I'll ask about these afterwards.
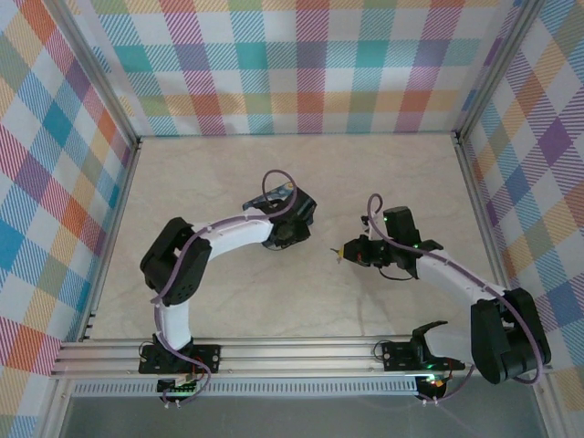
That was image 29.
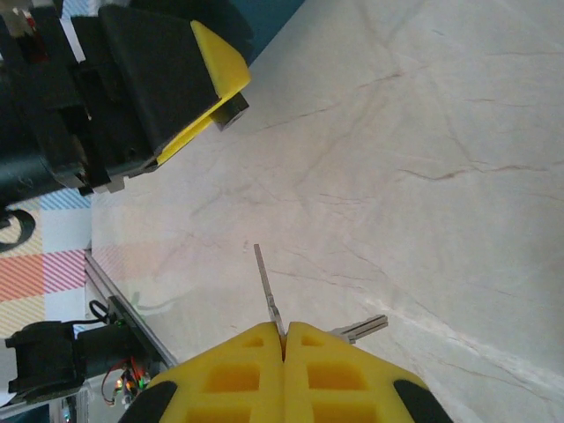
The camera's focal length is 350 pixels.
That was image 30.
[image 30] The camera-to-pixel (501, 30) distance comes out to 13 centimeters.
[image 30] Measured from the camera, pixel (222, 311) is 30 centimeters away.
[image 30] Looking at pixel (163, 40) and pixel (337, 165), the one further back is pixel (337, 165).
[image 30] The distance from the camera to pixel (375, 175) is 17 centimeters.
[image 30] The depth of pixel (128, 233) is 49 centimeters.
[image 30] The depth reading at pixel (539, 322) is 12 centimeters.
